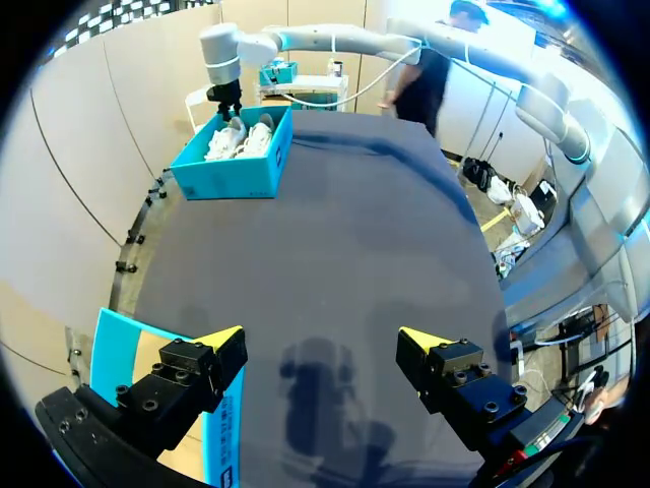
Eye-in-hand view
### How far away does the dark table at (x=335, y=234) sit from the point where this was shot? Tell me briefly.
It's roughly 20.4 in from the lens.

